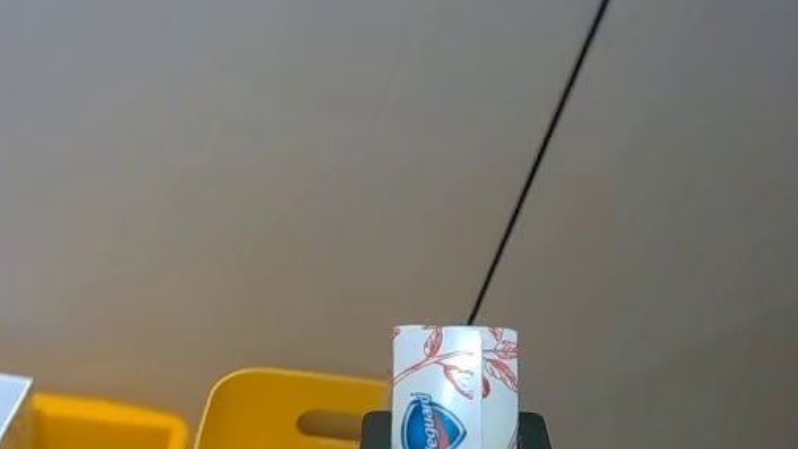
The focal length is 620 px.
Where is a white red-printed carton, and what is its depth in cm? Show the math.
Position in the image: (452, 411)
Edge pixels: (391, 444), (517, 444)
Size in pixels = 517 - 391 = 126 px
Actual size: about 3.2 cm
Distance from the camera = focal length * actual size / size in pixels = 620 * 3.2 / 126 = 15.7 cm
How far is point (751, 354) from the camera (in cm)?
45.0
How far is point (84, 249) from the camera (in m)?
0.352
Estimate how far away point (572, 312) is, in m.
0.412
